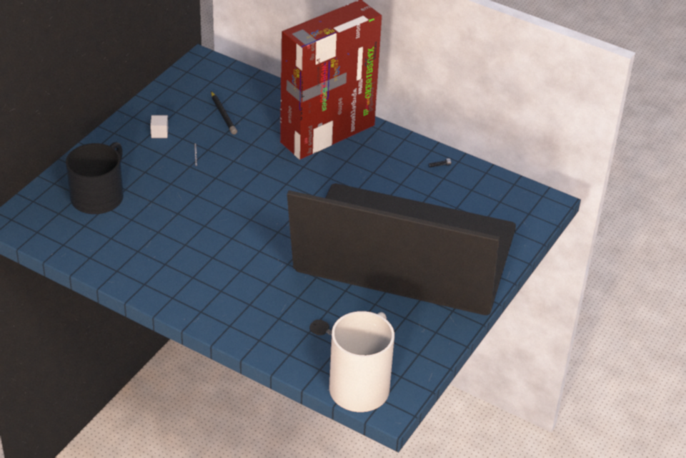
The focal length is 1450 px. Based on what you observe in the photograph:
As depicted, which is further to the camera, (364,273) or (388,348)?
(364,273)

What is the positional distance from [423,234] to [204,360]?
1.061 metres

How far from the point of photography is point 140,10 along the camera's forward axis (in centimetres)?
246.6

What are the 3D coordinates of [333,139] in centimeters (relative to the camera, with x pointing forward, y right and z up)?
(246.9, -1.6, 15.3)

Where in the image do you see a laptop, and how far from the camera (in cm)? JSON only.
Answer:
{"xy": [400, 246], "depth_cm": 210.9}

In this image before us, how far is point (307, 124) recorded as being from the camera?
240.5cm

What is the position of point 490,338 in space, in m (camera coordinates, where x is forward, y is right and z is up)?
(2.840, 0.290, -0.215)

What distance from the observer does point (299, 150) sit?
7.983 feet

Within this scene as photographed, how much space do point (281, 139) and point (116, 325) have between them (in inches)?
23.40

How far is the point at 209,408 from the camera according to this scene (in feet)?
9.574

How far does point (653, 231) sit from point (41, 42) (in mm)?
1649

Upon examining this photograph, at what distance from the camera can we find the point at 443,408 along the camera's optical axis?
2.941 meters

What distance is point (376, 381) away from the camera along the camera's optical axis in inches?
79.06

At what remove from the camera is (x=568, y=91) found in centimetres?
238.4

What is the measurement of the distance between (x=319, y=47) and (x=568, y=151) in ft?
1.551

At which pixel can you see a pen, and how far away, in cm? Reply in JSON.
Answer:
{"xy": [224, 114], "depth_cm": 251.2}

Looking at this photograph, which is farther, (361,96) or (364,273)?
(361,96)

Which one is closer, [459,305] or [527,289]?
[459,305]

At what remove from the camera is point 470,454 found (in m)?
2.857
